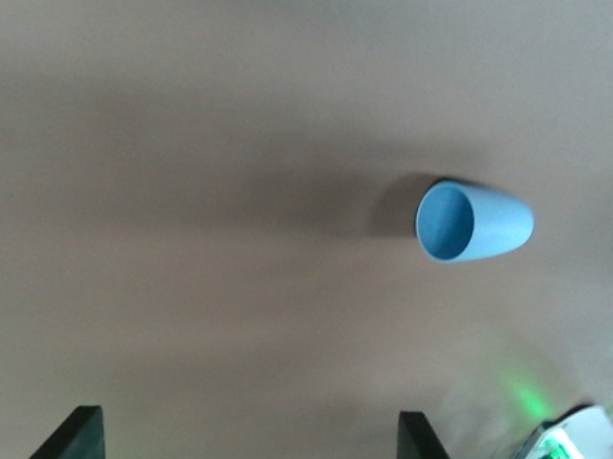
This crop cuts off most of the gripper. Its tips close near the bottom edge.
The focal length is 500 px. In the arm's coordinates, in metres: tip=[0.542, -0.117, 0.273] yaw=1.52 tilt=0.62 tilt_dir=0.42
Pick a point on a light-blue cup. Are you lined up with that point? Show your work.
Light-blue cup: pixel (466, 223)
Going straight down, the gripper lands at: (150, 126)
Gap right in the image ≈ 0.289 m
Gap up in the image ≈ -0.136 m
Image right, in the arm's axes = (cos(yaw), sin(yaw)) = (cos(1.52), sin(1.52)) = (0.051, 0.999)
Image up, in the arm's axes = (-sin(yaw), cos(yaw)) = (-0.999, 0.051)
Move = gap right · image right + gap up · image up = 0.289 · (0.051, 0.999) + (-0.136) · (-0.999, 0.051) = (0.151, 0.282) m
Target = tip + move = (0.542, -0.117) + (0.151, 0.282) = (0.693, 0.165) m
Distance to move = √(0.151² + 0.282²) = 0.320 m
Lined up (within 0.02 m)? 0.320 ≥ 0.02, so no
